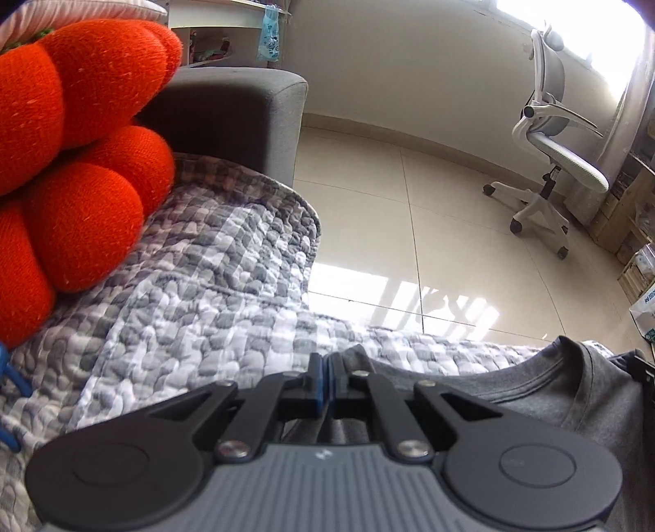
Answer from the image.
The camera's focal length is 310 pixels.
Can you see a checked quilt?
yes

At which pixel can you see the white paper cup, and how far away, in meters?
This photo doesn't show any white paper cup.

